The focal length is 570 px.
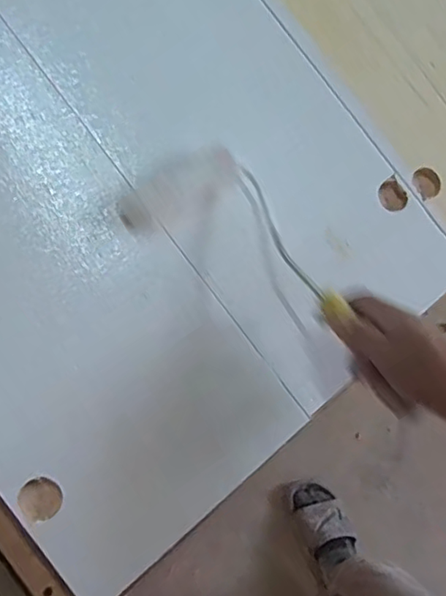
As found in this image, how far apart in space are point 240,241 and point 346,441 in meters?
0.96

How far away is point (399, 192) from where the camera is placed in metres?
0.61

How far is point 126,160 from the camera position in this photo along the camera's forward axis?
0.53m

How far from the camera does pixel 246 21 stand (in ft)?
2.00

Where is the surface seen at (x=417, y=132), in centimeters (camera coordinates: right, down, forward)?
(21.8, -18.5, 63.0)

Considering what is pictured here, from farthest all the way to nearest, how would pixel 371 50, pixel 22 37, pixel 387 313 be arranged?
1. pixel 371 50
2. pixel 22 37
3. pixel 387 313

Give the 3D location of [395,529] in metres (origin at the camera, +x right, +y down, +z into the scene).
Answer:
(0.403, 0.537, 1.341)

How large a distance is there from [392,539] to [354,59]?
1.12 m

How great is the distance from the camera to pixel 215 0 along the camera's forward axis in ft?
1.99

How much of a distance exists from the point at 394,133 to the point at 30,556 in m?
0.55

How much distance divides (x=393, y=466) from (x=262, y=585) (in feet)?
1.32

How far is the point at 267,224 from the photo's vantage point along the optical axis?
56.3 centimetres

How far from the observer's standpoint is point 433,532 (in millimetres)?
1312

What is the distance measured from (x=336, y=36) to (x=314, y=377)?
1.222 ft

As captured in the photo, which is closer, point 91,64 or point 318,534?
point 91,64

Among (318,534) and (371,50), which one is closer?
(371,50)

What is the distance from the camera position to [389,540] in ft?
4.40

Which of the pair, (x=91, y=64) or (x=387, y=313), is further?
(x=91, y=64)

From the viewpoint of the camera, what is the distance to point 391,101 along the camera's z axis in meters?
0.62

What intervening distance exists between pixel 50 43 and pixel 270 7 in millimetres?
237

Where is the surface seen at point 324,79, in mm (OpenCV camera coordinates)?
(110, -236, 606)

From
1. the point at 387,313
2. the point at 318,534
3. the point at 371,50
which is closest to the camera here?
the point at 387,313

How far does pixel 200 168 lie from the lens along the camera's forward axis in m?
0.54
